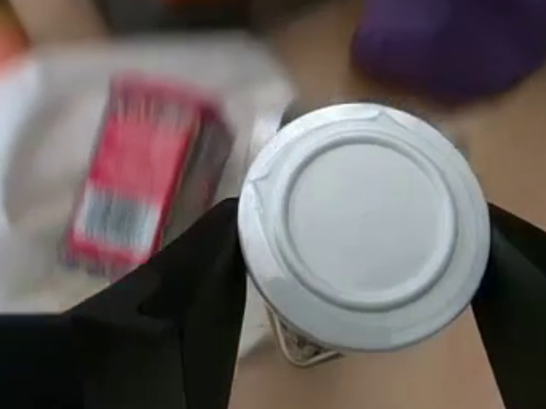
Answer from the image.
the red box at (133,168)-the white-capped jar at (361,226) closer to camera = the white-capped jar
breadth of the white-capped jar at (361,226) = 4.3 cm
